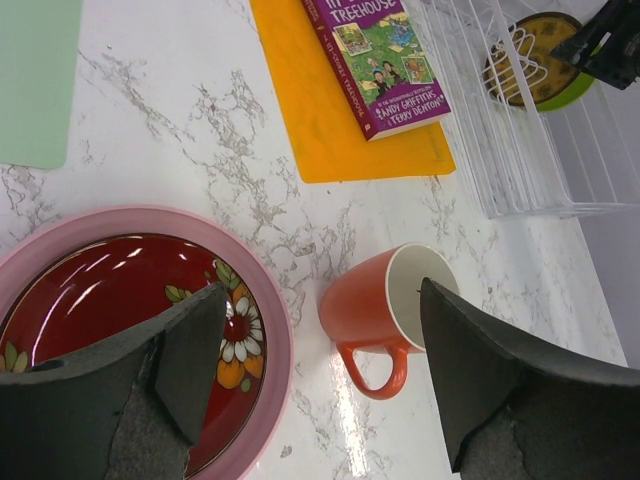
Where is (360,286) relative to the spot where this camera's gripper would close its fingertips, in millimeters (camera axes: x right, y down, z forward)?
(28, 15, 148)

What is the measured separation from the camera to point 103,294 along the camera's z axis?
25.0 cm

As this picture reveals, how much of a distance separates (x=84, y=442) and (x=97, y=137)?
0.28 m

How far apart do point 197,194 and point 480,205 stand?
404mm

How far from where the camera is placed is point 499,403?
0.08 m

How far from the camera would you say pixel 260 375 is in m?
0.28

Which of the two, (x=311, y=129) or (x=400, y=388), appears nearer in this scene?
(x=400, y=388)

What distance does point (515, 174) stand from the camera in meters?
0.65

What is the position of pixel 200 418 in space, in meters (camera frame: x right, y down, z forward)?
(-0.038, 0.054, 0.119)

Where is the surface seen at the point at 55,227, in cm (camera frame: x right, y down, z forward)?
(-16.2, -0.8, 23.3)

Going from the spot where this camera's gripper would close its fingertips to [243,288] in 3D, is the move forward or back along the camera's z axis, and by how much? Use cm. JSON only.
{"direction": "forward", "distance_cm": 14.6}

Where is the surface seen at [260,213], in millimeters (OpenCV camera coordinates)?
(-58, -25, 349)

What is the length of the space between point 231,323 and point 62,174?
0.515ft

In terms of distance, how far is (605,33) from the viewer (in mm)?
514

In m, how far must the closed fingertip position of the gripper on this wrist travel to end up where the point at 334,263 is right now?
0.23

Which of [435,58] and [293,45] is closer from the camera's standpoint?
[293,45]

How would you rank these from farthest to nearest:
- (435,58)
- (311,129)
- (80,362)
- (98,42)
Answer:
(435,58) > (311,129) > (98,42) > (80,362)

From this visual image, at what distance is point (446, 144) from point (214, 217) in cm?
33.5

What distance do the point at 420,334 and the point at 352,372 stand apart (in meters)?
0.06

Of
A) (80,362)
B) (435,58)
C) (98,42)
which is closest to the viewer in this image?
(80,362)

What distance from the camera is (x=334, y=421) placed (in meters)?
0.33

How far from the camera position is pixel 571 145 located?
805 mm

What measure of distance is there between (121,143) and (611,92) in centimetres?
86.7

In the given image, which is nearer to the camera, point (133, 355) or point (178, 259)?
point (133, 355)

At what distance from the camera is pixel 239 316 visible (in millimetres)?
294

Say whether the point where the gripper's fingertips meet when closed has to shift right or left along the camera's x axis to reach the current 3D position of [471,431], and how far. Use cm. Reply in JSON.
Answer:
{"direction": "right", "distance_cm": 3.7}

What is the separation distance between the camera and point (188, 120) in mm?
335
